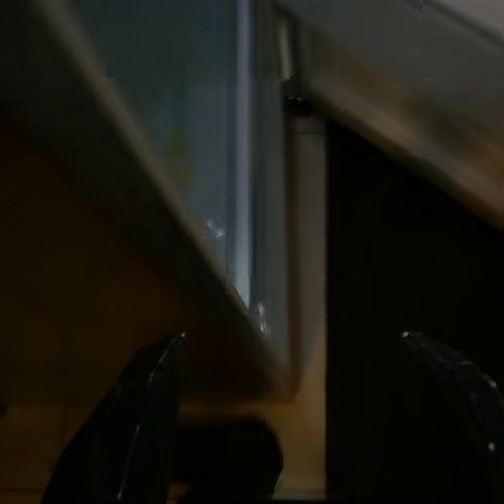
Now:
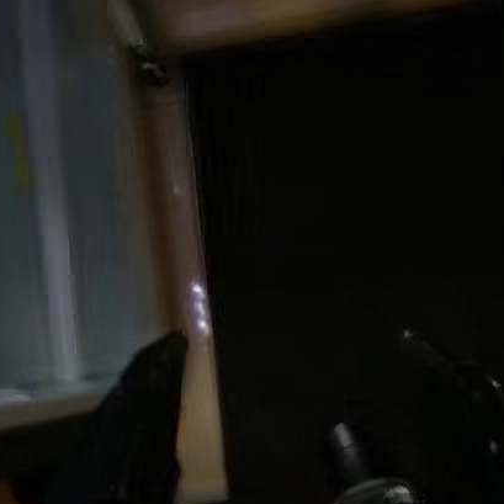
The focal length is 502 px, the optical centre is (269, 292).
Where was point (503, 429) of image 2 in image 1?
on the gripper
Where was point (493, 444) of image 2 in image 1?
on the gripper
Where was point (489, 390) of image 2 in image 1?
on the gripper
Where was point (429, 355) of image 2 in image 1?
on the gripper
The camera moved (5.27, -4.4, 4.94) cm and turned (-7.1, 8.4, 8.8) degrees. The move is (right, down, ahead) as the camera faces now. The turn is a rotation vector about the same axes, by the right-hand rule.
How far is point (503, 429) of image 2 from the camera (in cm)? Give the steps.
In image 1: it moves with the camera, so can't triangulate
Depth ~ 7.3 cm
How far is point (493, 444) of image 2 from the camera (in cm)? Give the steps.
In image 1: it moves with the camera, so can't triangulate
Depth ~ 7.2 cm
